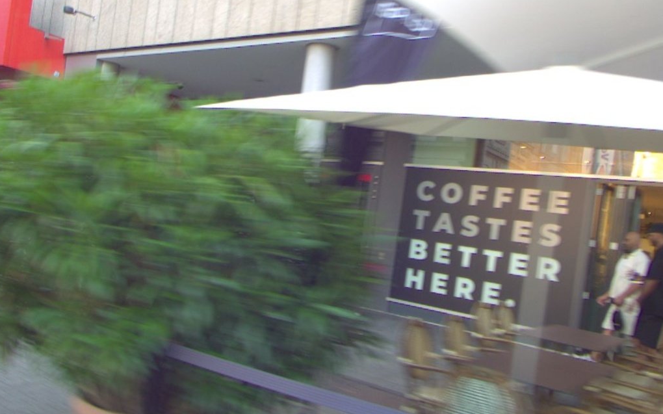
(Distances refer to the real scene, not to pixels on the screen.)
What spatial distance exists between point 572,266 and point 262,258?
8.43m

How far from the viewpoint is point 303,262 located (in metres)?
2.57

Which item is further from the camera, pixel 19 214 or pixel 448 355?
pixel 448 355

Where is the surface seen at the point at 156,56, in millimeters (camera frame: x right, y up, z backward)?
(-3027, 2506, -10926)

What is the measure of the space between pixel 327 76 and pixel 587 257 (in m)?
4.54

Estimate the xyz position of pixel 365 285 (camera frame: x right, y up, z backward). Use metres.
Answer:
(0.15, -0.35, -2.97)

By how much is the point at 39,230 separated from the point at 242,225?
0.71 m

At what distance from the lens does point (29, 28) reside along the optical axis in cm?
1179

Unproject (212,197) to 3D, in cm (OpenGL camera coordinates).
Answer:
(-44, 3, -233)

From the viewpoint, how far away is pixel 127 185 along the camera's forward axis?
7.22 feet

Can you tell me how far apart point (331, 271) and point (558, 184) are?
1.16 m

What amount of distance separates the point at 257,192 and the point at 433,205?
8.99m

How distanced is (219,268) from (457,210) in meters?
8.90

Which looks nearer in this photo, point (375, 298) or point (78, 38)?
point (375, 298)

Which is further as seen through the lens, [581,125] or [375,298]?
[375,298]

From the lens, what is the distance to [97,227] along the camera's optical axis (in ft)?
6.89

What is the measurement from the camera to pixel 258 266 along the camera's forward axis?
2.40 meters

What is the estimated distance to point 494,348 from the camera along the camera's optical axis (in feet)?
19.7

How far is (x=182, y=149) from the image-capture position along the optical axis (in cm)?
246

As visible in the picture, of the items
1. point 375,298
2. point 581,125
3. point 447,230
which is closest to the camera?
point 581,125

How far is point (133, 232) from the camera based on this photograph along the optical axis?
223 cm

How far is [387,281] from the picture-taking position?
300 cm

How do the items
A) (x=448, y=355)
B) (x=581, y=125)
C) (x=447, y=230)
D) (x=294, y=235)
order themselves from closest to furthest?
(x=581, y=125)
(x=294, y=235)
(x=448, y=355)
(x=447, y=230)
